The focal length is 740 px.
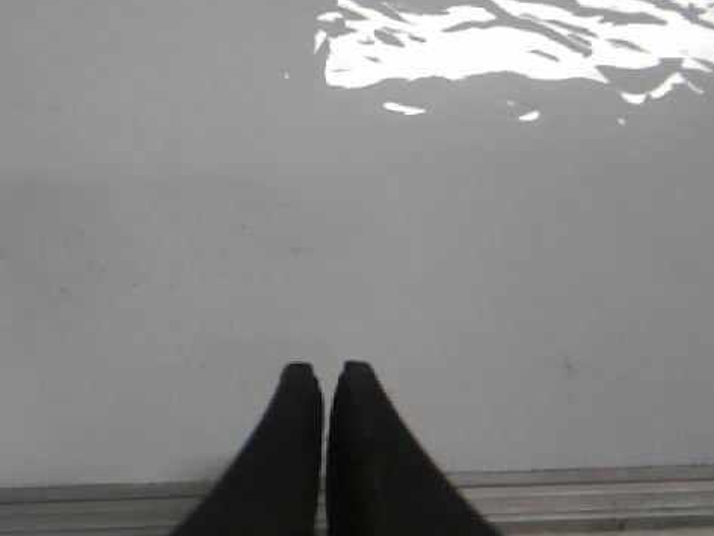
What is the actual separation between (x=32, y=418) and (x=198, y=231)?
0.182ft

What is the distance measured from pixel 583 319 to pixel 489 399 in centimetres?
3.0

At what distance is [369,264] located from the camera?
0.18m

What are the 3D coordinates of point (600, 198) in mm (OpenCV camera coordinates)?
(59, -17, 185)

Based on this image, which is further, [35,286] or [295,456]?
[35,286]

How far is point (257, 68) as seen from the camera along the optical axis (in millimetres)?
184

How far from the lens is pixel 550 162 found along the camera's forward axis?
0.18m

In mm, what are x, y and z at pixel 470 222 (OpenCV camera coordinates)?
(28, -11, 183)

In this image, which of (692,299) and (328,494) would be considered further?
(692,299)

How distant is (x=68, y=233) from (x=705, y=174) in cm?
15.7

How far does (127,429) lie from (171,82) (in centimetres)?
8.4

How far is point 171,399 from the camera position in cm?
17.1

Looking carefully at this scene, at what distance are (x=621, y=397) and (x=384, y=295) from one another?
2.29 inches

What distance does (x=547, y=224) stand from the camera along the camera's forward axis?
0.18 metres

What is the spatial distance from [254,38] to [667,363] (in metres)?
0.13

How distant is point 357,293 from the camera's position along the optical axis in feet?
0.59

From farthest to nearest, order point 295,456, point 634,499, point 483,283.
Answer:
point 483,283 → point 634,499 → point 295,456

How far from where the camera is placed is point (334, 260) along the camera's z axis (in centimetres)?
18.1

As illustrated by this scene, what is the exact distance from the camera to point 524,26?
0.19 meters

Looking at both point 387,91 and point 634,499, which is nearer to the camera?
point 634,499

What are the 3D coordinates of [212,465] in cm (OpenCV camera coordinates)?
(-3.2, 4.3, 16.5)

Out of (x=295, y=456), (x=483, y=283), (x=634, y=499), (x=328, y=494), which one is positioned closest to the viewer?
(x=295, y=456)

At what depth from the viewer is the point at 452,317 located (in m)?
0.18
